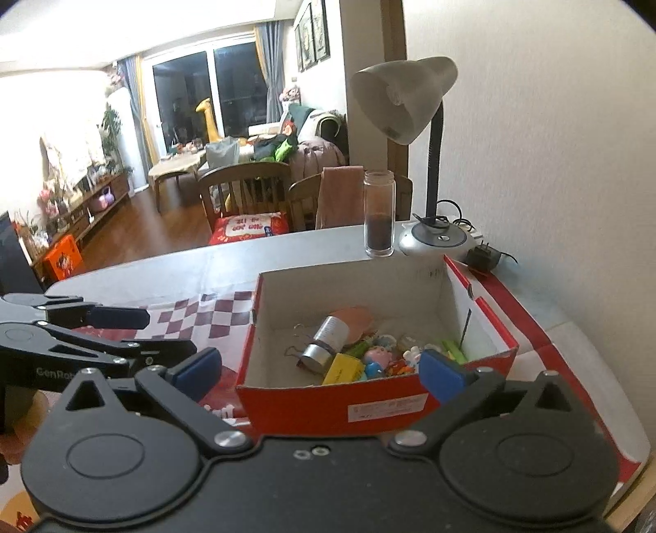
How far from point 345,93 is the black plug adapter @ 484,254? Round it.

Around 1.76 m, point to point.

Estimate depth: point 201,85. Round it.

I'd estimate 3.71 m.

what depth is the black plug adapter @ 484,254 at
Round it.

Its depth is about 0.53 m.

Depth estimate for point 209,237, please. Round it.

It's roughly 2.43 m from the lens.

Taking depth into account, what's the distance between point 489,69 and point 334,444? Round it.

Around 0.83 m.

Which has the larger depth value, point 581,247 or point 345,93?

That's point 345,93.

